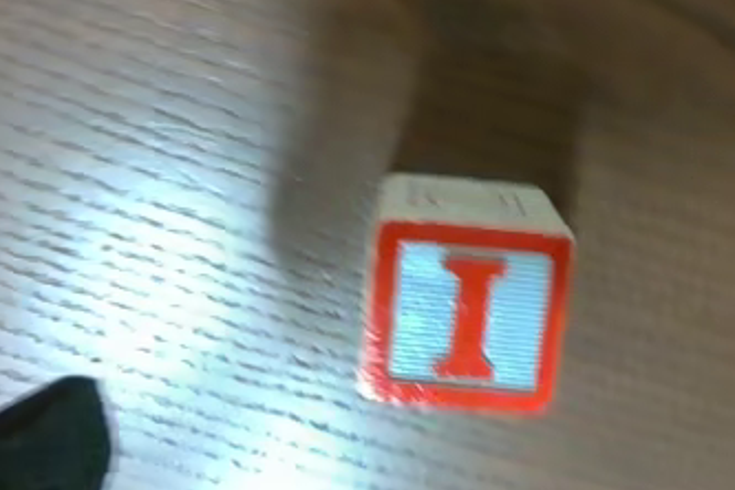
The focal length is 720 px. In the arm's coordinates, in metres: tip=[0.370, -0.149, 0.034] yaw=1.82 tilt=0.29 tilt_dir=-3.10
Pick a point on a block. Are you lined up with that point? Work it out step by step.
Block: pixel (473, 239)
Where the gripper would land: (431, 371)
Gap right in the picture ≈ 0.006 m
Gap up in the picture ≈ 0.020 m
Picture right, in the arm's axes = (cos(yaw), sin(yaw)) = (cos(1.82), sin(1.82)) = (-0.247, 0.969)
Picture up, in the arm's axes = (-sin(yaw), cos(yaw)) = (-0.969, -0.247)
Move = gap right × picture right + gap up × picture up = 0.006 × (-0.247, 0.969) + 0.020 × (-0.969, -0.247) = (-0.021, 0.001) m
Goal = tip + move = (0.370, -0.149) + (-0.021, 0.001) = (0.349, -0.148) m
Length of the move = √((-0.021)² + 0.001²) = 0.021 m
Lined up (within 0.02 m)? 0.021 ≥ 0.02, so no
